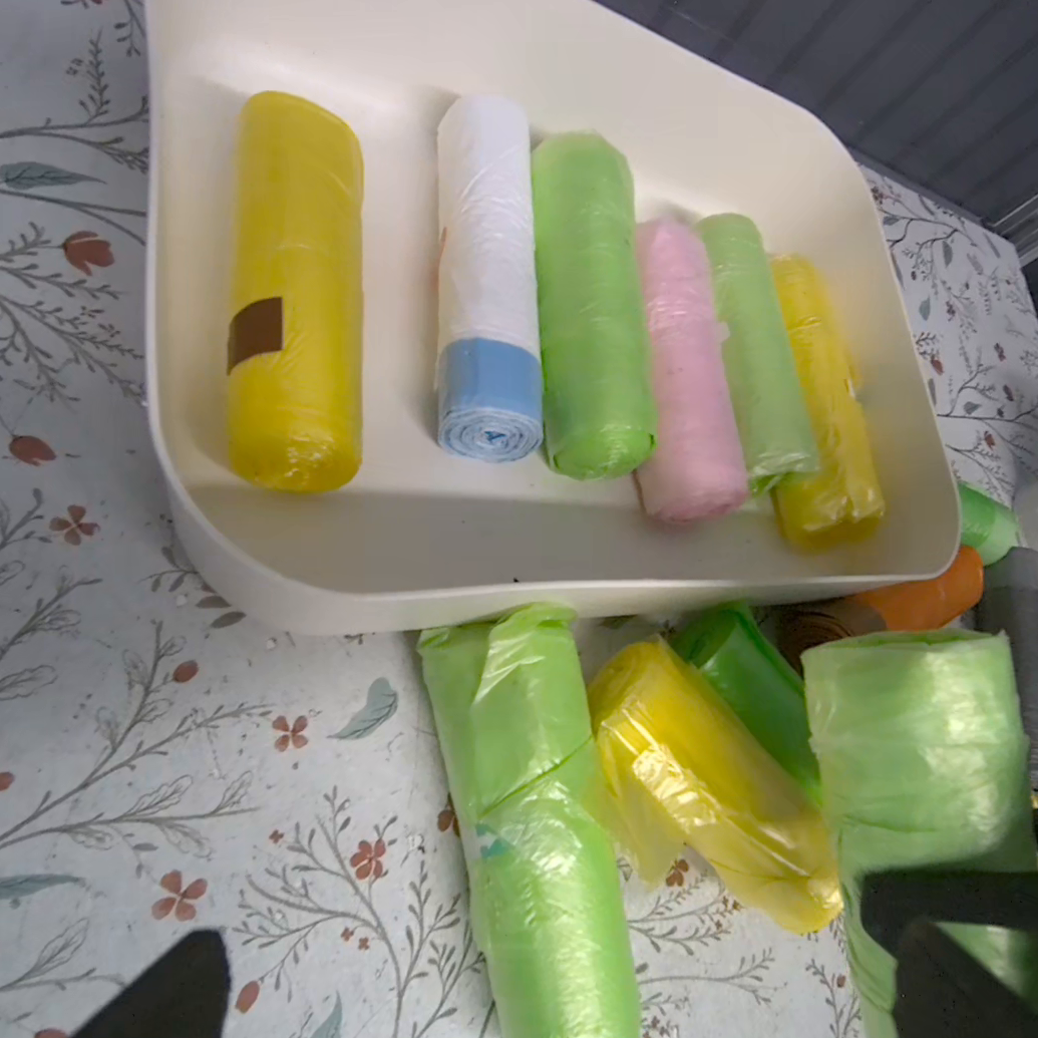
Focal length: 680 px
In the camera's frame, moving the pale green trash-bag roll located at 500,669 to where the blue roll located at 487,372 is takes 7 millimeters left, 104 millimeters up and 23 millimeters forward.
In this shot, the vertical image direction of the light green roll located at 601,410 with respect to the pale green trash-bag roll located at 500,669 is up.
